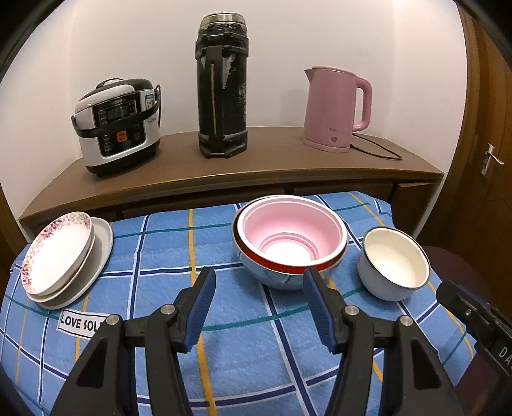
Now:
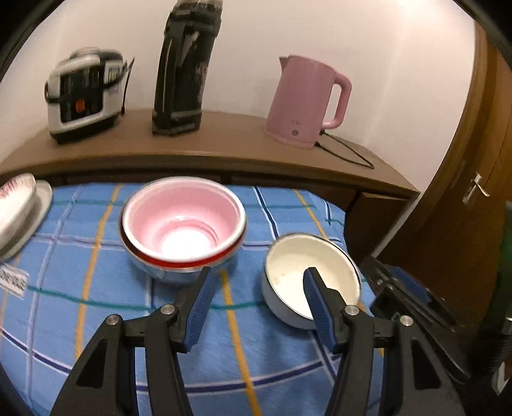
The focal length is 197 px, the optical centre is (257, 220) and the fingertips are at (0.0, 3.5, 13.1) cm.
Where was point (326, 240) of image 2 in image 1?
[395, 230]
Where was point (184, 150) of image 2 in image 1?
[244, 169]
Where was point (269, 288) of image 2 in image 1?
[372, 271]
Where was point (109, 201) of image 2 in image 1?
[187, 227]
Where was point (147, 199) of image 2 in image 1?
[249, 216]
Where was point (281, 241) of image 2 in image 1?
[367, 235]
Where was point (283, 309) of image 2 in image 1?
[386, 286]
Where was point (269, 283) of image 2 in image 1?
[374, 267]
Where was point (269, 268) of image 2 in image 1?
[370, 256]
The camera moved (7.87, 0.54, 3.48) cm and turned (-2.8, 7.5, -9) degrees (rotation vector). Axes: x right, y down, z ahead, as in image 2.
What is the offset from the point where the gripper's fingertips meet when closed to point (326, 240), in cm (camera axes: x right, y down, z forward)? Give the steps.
Same point in image 1: (395, 230)
Lens distortion: too large to triangulate
Depth by eye: about 21.6 cm
Right of the camera: about 7.9 cm
Down from the camera: about 2.4 cm
Offset = (right, down, depth) - fingertips = (7.9, 2.4, 21.6) - (0.0, 3.5, 13.1) = (7.9, -1.1, 8.5) cm
Would closing now pinch that exact spot? no
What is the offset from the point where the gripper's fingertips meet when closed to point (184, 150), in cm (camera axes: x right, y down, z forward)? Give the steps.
Same point in image 1: (244, 169)
Lens distortion: too large to triangulate
Depth by eye: about 30.7 cm
Right of the camera: about -12.6 cm
Down from the camera: about -12.1 cm
Offset = (right, down, depth) - fingertips = (-12.6, -12.1, 30.7) - (0.0, 3.5, 13.1) = (-12.6, -15.6, 17.6) cm
Would closing now pinch that exact spot? no
